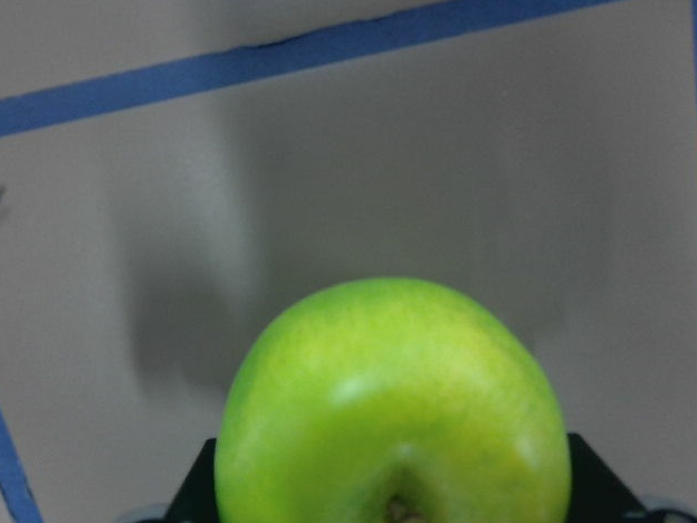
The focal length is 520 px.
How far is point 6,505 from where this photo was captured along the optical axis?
0.163 meters

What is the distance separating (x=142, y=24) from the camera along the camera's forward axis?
13.8cm

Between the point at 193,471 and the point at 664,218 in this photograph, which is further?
the point at 664,218

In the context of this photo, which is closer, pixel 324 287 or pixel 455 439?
pixel 455 439

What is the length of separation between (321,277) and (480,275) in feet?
0.160

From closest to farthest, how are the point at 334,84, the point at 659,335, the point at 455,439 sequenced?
the point at 455,439
the point at 334,84
the point at 659,335

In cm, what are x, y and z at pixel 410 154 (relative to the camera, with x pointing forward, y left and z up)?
(15.0, -1.8, 3.1)

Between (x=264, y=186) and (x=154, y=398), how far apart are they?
2.90 inches

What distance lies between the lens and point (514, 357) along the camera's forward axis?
12.9cm

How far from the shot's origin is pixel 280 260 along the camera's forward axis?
0.503 feet

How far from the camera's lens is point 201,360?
0.519ft

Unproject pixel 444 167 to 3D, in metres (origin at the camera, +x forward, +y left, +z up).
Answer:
(0.151, -0.028, 0.028)

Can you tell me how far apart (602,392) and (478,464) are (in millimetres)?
80

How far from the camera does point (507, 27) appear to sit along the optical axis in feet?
0.474

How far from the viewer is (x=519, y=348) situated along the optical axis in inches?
5.40

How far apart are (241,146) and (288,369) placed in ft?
0.214

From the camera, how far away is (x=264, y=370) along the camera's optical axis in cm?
12.3

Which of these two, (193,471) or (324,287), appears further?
(324,287)

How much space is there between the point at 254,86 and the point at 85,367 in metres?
0.097

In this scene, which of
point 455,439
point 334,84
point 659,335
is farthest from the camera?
point 659,335

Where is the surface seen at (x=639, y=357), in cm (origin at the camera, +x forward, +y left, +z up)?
(16.8, -9.4, -3.1)

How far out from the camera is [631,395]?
17.0 cm

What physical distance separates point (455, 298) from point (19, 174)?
0.124m
